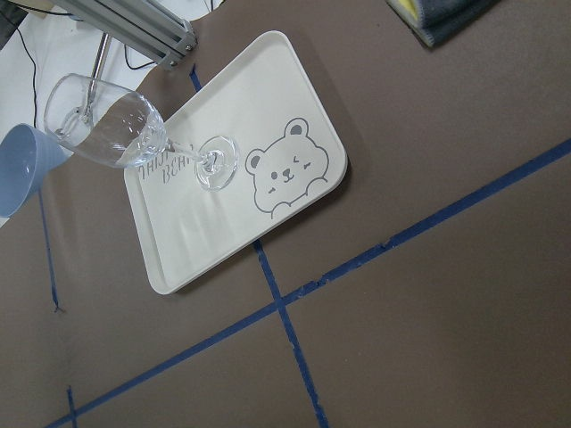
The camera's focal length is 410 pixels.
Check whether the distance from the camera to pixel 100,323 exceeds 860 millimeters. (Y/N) N.
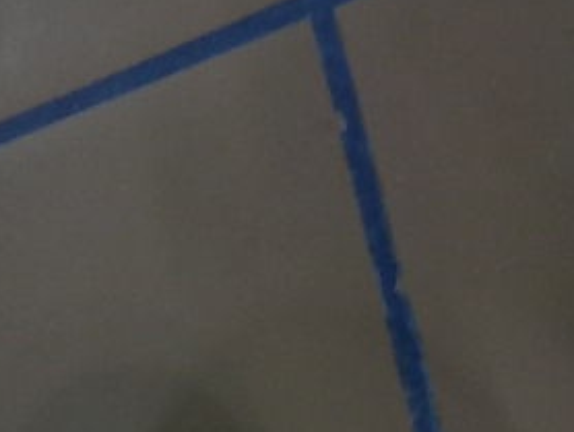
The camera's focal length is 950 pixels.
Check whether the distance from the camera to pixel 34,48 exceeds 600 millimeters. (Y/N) N.
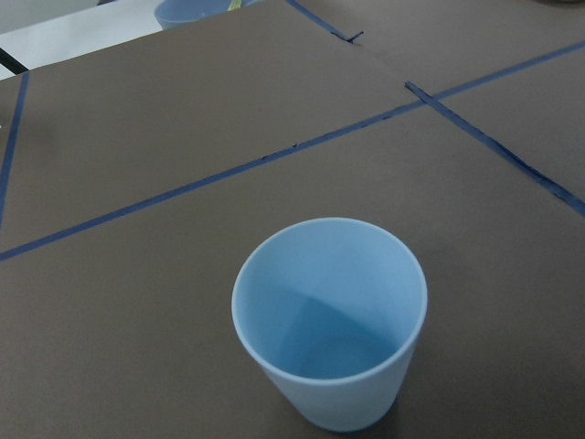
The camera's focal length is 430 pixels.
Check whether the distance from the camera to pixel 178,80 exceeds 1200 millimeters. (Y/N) N.
